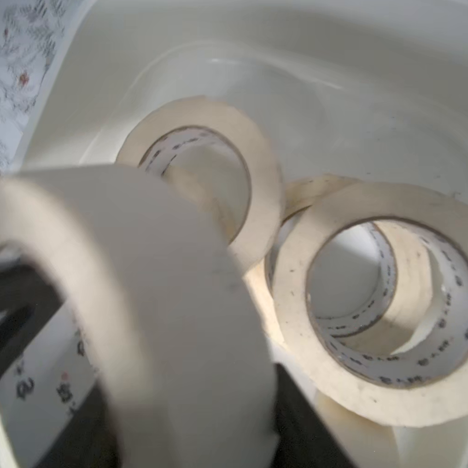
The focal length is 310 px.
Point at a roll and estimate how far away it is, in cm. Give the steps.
Location: (425, 386)
Edge pixels: (348, 409), (450, 198)
Span in the image = sqrt((450 - 348)^2 + (409 - 198)^2) = 234 px
True span: about 11.4 cm
Distance = focal length * true span / span in the image = 310 * 11.4 / 234 = 15.1 cm
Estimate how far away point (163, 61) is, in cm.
29.5
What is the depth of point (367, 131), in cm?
23.5
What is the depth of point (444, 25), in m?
0.17
